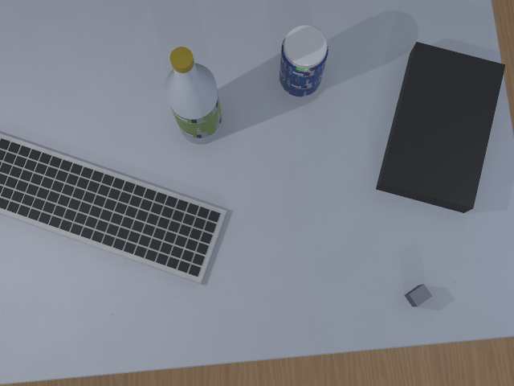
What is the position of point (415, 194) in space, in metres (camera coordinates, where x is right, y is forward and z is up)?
(0.259, 1.108, -0.002)

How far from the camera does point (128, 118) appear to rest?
117.7 centimetres

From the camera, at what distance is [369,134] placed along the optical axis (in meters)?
1.17

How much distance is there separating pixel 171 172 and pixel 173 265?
0.16m

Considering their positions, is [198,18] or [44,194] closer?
[44,194]

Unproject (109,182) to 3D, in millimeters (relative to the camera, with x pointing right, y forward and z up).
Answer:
(-248, 1140, 17)

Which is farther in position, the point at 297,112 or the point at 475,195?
the point at 297,112

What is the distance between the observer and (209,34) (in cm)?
120.5

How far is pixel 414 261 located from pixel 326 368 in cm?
70.5

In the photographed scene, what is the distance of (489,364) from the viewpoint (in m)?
1.74

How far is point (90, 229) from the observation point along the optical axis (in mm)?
1126

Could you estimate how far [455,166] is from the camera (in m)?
1.11

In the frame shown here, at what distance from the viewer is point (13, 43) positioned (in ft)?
3.95

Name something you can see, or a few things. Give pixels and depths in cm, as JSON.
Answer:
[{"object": "block", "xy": [418, 295], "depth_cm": 108.4}, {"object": "jar", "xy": [303, 59], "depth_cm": 104.0}]

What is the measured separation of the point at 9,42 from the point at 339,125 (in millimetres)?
602

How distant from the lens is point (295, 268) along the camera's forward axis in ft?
3.70

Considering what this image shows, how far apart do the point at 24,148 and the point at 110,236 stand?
0.699ft
